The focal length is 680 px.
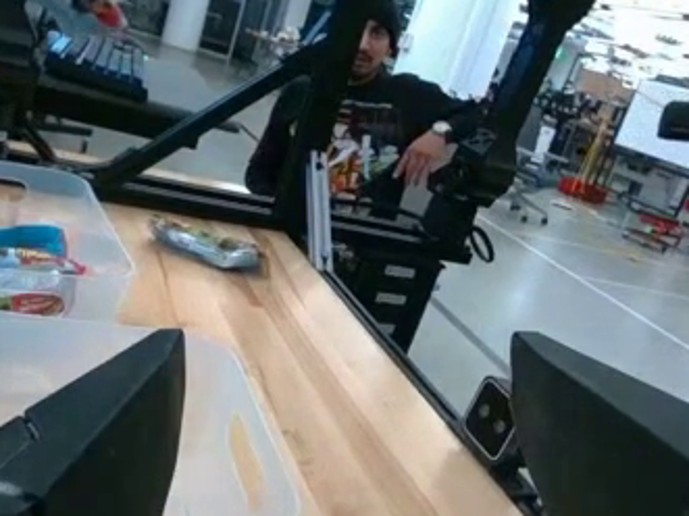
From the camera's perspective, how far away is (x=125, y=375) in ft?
0.272

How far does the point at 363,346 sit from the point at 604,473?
1.785 ft

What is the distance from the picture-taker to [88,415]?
0.071 m

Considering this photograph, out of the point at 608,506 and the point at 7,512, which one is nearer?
the point at 7,512

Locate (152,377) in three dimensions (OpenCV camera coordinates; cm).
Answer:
(-2.4, 1.5, 8.3)

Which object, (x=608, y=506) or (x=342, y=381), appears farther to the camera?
(x=342, y=381)

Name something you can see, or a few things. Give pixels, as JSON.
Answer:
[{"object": "person", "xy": [386, 98]}]

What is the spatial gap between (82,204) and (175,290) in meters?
0.115

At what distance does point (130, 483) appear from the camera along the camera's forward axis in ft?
0.249

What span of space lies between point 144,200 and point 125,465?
0.773 m

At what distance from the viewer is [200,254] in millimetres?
700

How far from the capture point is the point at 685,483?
0.069 m

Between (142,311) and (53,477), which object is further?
(142,311)

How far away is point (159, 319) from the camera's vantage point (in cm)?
54.8

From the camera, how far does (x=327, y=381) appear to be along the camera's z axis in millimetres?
547

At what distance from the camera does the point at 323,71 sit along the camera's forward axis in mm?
801

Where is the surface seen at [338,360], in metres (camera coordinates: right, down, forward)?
(-0.007, 0.088, 0.582)
